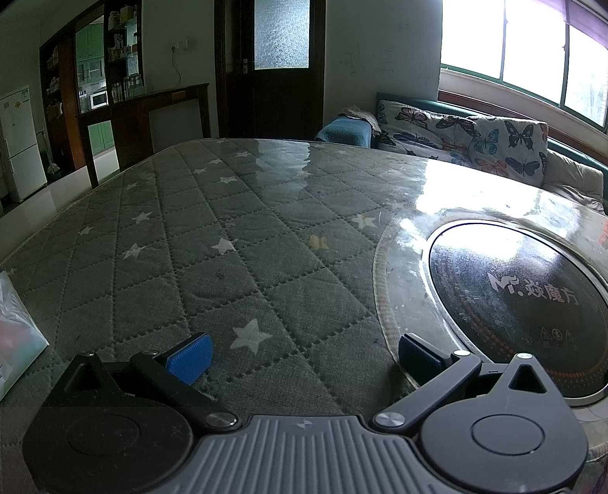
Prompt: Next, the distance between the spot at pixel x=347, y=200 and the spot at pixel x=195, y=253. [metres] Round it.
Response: 0.18

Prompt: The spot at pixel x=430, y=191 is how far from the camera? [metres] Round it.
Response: 0.36

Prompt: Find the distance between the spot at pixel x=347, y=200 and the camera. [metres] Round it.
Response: 0.32

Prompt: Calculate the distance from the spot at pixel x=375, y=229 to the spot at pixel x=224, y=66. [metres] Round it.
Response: 2.31

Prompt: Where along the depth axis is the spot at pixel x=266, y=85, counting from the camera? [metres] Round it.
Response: 2.13

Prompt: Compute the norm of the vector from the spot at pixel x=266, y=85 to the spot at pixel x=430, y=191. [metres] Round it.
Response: 2.22

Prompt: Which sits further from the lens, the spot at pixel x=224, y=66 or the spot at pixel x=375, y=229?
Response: spot at pixel x=224, y=66

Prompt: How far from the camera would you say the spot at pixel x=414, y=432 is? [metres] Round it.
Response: 0.06

